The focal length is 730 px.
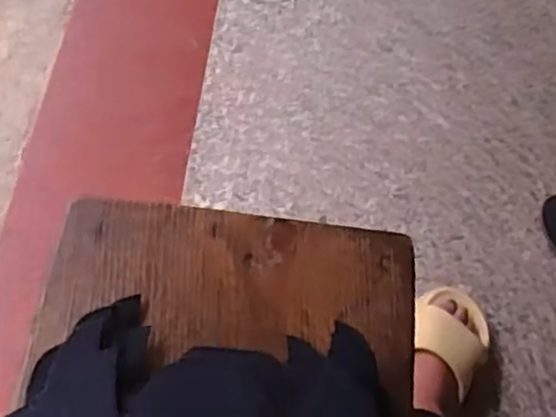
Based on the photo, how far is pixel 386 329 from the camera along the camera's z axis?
0.458m

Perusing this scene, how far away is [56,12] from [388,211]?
58.4 cm

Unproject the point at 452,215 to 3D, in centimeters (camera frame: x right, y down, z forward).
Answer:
(23.4, 0.9, 98.1)

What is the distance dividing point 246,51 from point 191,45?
3.30 inches

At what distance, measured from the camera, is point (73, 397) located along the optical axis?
396 mm

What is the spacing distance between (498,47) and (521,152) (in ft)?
0.645

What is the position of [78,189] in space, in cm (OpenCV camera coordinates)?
(-26.0, -2.5, 94.8)

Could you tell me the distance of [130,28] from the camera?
1091 millimetres

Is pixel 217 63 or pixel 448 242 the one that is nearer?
pixel 448 242

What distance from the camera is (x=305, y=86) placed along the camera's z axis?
1.072m

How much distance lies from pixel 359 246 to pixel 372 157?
1.795 ft

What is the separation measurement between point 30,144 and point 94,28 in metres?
0.221

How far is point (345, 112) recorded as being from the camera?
1055mm

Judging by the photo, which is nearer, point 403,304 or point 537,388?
point 403,304

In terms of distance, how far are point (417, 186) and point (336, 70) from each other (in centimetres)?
22.8

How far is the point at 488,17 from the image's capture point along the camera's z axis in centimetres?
116.8

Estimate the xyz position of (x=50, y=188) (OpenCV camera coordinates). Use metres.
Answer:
(-0.296, -0.026, 0.945)

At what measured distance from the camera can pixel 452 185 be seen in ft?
3.305

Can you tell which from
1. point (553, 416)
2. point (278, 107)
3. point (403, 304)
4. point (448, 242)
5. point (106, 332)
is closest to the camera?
point (106, 332)

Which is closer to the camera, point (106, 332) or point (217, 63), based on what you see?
point (106, 332)

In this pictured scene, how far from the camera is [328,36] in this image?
3.686ft

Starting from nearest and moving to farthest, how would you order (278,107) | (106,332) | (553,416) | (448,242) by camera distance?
(106,332), (553,416), (448,242), (278,107)

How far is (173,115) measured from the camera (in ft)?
3.363
